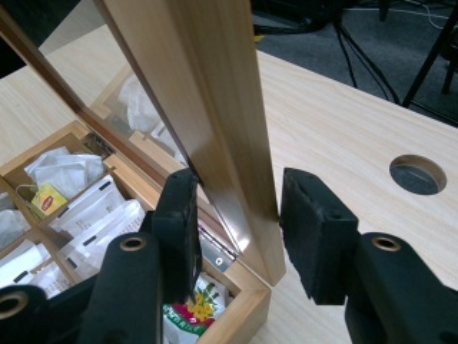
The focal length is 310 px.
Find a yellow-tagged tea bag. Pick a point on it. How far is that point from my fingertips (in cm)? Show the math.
Where the fingertips would meet: at (237, 189), depth ≈ 11.2 cm
Yellow-tagged tea bag: at (47, 201), depth ≈ 25.0 cm
Forward = object depth - fingertip depth = 25.0 - 11.2 = 13.8 cm
Right of the fingertips ≈ -14.2 cm
Down from the fingertips ≈ 1.8 cm
Distance = √(forward² + right² + down²) = √(13.8² + (-14.2)² + 1.8²) = 19.9 cm
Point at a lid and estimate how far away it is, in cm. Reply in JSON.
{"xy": [182, 39], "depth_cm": 4.7}
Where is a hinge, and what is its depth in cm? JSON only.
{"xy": [218, 254], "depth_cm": 19.6}
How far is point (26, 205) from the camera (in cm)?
25.3
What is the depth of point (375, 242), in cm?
6.9
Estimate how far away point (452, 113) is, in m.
1.157
